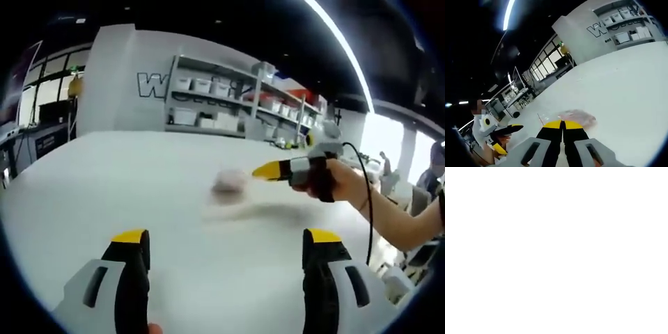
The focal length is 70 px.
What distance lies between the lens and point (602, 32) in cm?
163.9

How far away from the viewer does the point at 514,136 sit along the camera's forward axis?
0.818 ft

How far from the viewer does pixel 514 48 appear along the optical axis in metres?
0.509

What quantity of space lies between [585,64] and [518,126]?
878mm

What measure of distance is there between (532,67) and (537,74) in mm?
805

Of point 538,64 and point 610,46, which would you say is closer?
point 610,46

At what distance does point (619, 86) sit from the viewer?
0.189 m

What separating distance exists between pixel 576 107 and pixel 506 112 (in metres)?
3.953

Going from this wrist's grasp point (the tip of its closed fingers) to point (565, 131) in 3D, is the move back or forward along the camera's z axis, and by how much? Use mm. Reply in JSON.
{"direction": "back", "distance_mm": 51}

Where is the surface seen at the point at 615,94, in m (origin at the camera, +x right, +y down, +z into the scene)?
(0.166, 0.025, 0.180)

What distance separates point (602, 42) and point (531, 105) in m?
2.627

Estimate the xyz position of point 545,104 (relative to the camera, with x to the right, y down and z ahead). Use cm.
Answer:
(-9.2, 11.2, 42.4)

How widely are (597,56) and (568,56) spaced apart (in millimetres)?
1079

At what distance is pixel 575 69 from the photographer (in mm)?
906

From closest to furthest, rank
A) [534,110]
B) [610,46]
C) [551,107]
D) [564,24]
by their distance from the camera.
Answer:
[551,107], [534,110], [610,46], [564,24]

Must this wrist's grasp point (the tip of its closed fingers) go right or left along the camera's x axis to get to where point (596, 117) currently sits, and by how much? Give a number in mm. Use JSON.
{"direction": "right", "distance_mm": 79}

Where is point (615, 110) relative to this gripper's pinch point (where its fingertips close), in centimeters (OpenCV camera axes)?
(12.2, 0.4, 1.0)

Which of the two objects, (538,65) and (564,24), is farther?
(538,65)

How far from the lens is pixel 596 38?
188.2cm

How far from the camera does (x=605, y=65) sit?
16.32 inches

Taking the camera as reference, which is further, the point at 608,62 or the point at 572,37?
the point at 572,37

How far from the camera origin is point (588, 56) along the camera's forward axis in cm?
235.8

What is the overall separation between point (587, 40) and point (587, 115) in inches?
104.96

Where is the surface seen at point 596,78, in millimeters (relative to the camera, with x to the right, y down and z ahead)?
(184, -38, 344)

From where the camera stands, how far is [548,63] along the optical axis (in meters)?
4.687

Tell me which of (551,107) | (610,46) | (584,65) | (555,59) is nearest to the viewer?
(551,107)

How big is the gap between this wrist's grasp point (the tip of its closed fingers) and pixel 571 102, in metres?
0.170
